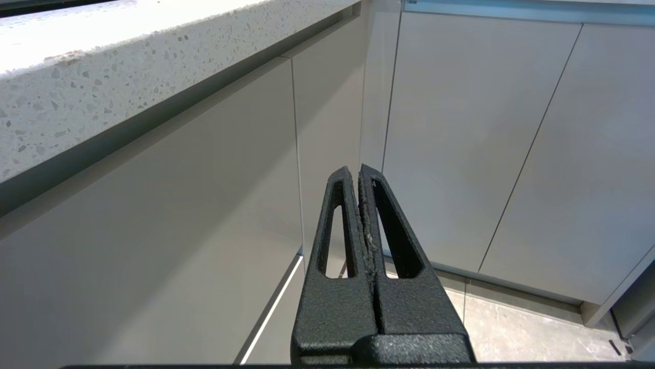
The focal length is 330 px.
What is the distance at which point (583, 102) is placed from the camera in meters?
0.628

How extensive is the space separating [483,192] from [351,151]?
1.174ft

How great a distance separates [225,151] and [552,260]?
2.960ft

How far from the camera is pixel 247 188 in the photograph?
367mm

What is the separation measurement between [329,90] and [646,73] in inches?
21.90

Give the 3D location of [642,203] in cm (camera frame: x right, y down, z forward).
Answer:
(67.3, 2.9, 69.5)

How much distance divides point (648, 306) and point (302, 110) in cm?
99.3

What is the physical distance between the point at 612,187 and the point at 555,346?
1.575 ft

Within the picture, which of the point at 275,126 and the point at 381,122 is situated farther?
the point at 381,122

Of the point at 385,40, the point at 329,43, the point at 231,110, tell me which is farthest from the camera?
the point at 385,40

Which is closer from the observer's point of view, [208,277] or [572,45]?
[208,277]

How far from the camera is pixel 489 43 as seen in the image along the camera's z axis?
2.065 ft

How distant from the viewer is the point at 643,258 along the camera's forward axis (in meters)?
0.766

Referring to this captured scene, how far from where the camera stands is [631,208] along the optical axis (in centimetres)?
71.0

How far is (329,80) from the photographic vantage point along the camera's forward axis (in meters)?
0.527

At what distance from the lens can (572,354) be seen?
880mm

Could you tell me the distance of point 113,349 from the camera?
9.36 inches

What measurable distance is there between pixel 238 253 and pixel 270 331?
20.7cm

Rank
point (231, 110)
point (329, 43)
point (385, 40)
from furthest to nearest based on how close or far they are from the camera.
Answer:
point (385, 40) > point (329, 43) > point (231, 110)

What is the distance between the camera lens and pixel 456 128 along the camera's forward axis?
0.747 meters

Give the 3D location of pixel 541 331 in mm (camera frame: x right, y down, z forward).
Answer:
(614, 404, 932)

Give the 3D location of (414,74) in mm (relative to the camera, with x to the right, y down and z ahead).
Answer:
(190, -247, 711)

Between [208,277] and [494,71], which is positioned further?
[494,71]
